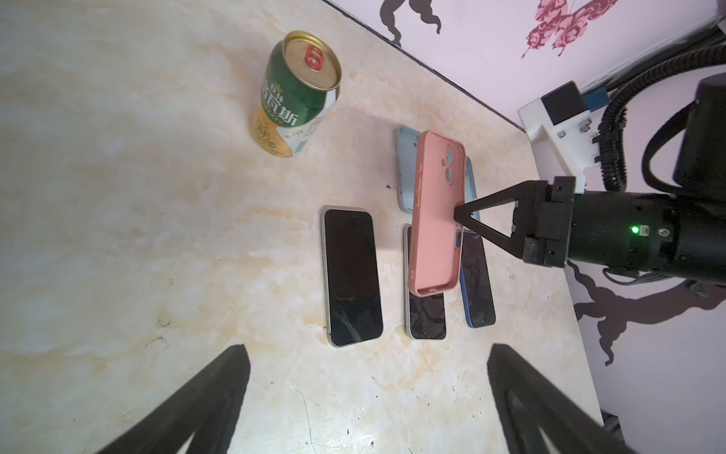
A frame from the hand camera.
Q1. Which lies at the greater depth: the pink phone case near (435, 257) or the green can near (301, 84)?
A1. the pink phone case

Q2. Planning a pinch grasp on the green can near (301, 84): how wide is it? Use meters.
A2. approx. 0.064 m

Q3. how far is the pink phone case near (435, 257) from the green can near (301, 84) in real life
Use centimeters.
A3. approx. 19.7 cm

